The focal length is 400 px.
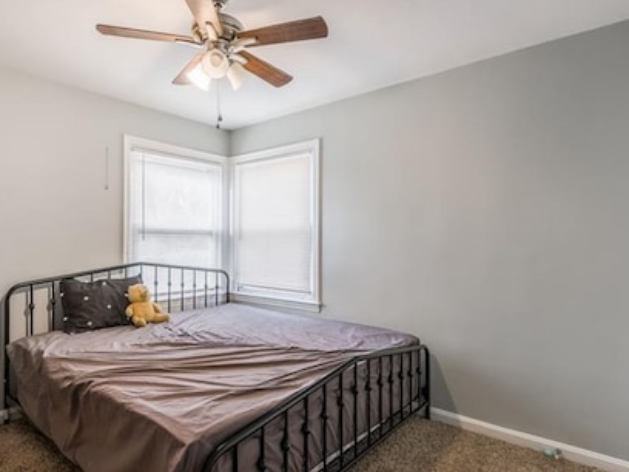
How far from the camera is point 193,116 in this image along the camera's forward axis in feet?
12.5

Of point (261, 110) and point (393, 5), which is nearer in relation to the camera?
point (393, 5)

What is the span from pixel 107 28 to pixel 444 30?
186 centimetres

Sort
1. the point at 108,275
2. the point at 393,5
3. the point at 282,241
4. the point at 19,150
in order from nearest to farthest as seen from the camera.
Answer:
the point at 393,5 → the point at 19,150 → the point at 108,275 → the point at 282,241

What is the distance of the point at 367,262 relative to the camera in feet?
11.0

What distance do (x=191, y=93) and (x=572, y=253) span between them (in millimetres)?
2908

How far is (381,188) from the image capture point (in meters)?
3.28

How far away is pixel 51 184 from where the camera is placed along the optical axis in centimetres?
287

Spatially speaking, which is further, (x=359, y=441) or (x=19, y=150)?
(x=19, y=150)

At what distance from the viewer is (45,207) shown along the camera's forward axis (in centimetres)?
284

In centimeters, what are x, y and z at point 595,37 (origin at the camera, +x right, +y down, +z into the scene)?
(159, -114, 250)

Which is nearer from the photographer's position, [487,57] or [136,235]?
[487,57]

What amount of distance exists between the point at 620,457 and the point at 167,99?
3899 millimetres

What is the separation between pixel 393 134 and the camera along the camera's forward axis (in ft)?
10.6

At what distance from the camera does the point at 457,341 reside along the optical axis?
9.64ft

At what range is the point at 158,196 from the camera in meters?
3.64

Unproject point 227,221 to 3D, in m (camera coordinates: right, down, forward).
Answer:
(-0.97, -0.16, 4.30)

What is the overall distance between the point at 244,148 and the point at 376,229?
1758 mm

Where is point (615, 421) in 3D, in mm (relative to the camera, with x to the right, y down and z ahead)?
(1642, 1025, 2427)

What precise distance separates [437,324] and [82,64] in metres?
3.10

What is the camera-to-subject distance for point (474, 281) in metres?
2.89

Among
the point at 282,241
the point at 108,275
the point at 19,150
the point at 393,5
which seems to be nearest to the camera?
the point at 393,5

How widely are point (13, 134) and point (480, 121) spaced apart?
128 inches
